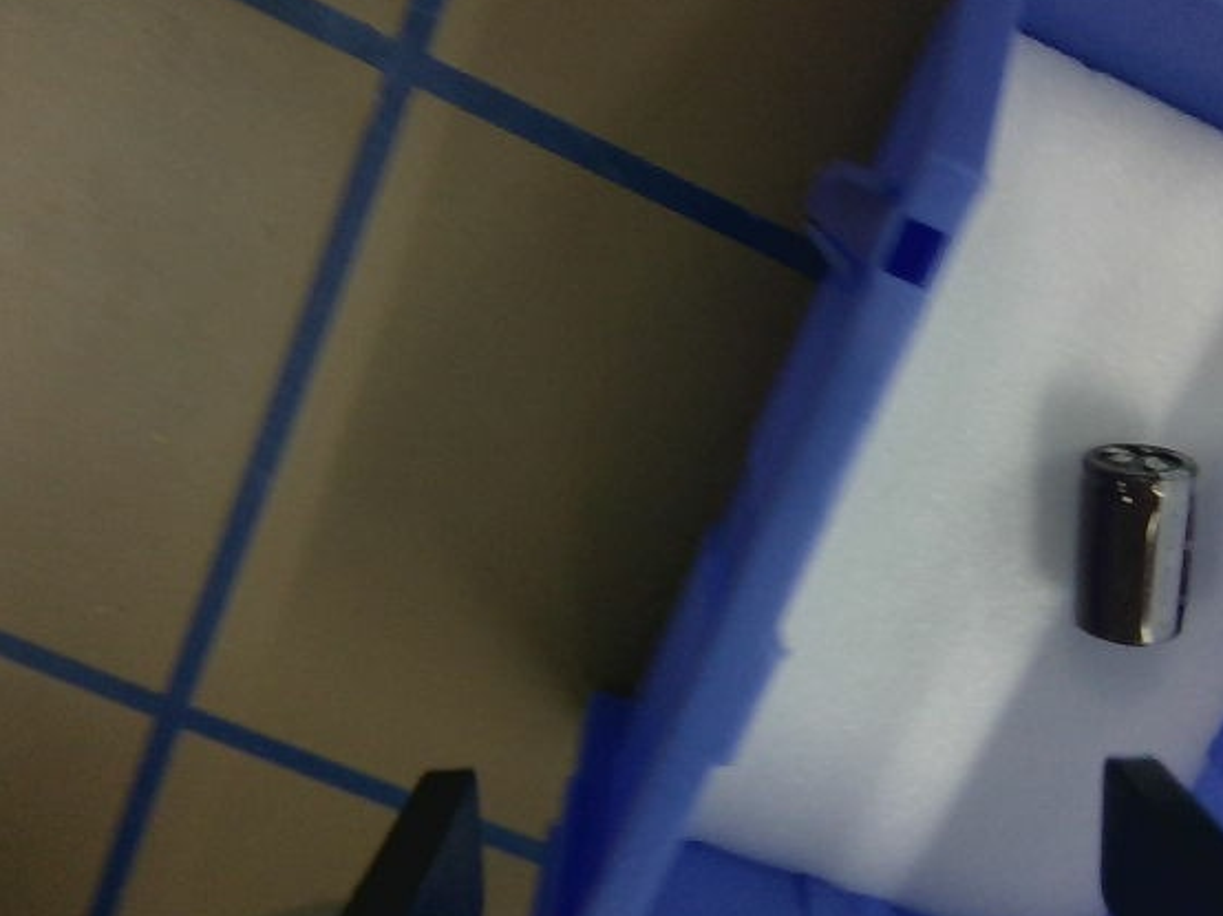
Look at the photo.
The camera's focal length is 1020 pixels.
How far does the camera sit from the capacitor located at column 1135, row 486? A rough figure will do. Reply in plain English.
The image puts the capacitor located at column 1135, row 486 at a depth of 307 millimetres.
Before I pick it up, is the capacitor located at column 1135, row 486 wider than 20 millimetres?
Yes.
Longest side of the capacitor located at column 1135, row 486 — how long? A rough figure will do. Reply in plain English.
In the real world, the longest dimension of the capacitor located at column 1135, row 486 is about 63 millimetres.
